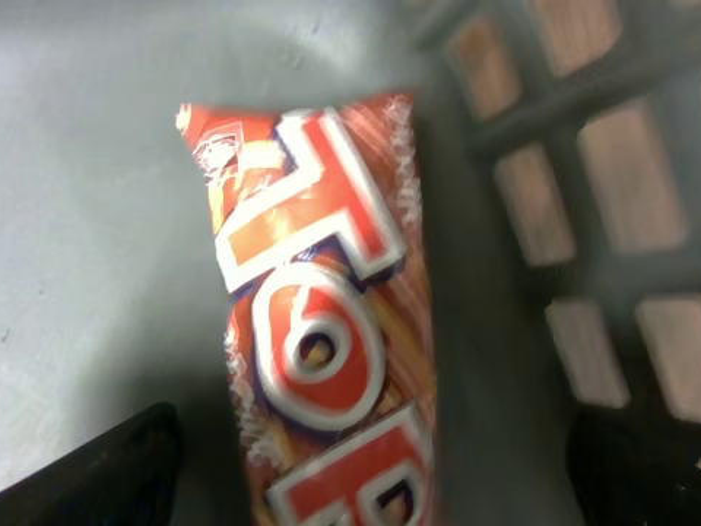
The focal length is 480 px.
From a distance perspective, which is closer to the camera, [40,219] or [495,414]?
[40,219]

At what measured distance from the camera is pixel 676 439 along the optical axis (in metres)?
0.089

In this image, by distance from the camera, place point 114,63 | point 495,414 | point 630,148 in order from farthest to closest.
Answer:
point 495,414 → point 114,63 → point 630,148

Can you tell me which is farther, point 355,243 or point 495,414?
point 495,414

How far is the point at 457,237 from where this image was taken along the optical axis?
116 mm

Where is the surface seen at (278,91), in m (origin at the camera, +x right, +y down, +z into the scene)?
(-0.016, -0.039, 0.108)

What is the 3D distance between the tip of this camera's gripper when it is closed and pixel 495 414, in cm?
4.2

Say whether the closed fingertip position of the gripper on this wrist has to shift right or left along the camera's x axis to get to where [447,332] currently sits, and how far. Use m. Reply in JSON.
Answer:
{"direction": "right", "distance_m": 0.021}

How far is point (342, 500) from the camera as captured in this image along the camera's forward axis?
8.8 cm

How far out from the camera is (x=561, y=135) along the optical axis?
0.089 meters

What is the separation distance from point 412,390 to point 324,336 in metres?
0.021

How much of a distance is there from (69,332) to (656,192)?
109mm

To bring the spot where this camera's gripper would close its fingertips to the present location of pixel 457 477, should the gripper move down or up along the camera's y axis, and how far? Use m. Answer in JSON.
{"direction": "down", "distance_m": 0.021}

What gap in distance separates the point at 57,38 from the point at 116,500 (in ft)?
0.283

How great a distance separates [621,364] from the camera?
0.095 meters

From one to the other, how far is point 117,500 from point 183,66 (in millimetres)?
84

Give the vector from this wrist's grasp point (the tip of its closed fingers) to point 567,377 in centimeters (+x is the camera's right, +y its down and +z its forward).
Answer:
(4.8, -0.7, 1.4)

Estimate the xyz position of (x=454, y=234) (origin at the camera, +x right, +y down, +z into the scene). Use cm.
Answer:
(2.6, -0.7, 11.6)

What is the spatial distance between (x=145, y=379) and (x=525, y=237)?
0.086 m

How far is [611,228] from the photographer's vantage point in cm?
8.6

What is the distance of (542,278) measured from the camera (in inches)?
4.15

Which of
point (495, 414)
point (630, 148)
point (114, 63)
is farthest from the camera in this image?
point (495, 414)

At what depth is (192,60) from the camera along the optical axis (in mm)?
103

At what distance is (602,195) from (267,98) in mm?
73

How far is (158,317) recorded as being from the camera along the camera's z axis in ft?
0.324

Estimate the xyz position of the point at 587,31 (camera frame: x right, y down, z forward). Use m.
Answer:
(0.040, -0.039, 0.077)
